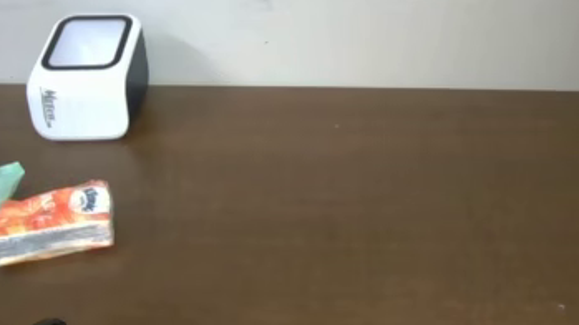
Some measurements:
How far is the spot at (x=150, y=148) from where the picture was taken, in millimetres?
515
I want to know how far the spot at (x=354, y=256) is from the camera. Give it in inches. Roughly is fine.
15
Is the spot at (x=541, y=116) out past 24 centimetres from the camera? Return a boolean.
true
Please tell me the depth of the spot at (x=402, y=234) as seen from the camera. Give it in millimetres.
388
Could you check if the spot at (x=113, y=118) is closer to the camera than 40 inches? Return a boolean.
true
